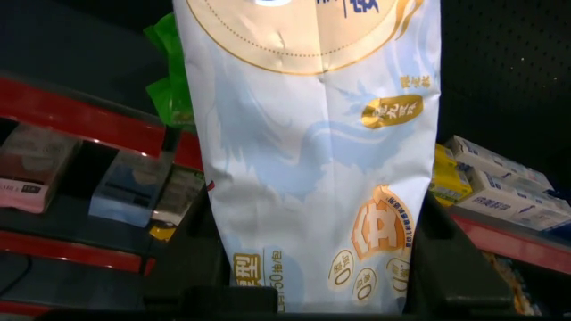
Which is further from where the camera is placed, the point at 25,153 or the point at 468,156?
the point at 25,153

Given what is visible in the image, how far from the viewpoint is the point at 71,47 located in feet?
1.098

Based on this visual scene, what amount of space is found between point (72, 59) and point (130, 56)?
0.059 metres

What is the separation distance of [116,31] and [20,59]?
0.364 ft

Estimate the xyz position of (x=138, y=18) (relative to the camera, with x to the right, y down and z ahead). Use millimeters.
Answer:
(-191, -194, 395)

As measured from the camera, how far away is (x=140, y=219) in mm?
639

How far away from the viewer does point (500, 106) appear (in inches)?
25.31

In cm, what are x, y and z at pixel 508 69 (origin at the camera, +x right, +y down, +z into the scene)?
(45.2, -18.3, 57.5)

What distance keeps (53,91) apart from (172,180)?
42.6cm

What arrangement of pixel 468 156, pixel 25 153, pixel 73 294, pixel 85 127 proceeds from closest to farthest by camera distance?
pixel 85 127 < pixel 468 156 < pixel 25 153 < pixel 73 294

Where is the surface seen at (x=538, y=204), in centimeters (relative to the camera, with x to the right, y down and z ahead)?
(39.4, 6.5, 44.5)

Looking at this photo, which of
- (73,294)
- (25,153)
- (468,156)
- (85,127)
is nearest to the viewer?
(85,127)

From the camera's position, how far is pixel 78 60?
0.328 metres

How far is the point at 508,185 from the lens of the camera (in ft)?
1.430

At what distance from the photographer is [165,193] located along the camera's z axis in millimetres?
679

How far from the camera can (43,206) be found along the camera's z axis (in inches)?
22.80

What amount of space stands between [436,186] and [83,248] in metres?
0.652

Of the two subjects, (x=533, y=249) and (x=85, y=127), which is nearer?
(x=85, y=127)

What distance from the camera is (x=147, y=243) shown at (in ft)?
2.105

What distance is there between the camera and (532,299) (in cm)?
100.7

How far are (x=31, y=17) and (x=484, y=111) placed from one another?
31.82 inches

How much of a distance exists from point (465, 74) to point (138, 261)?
0.778 metres

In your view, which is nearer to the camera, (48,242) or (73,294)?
(48,242)
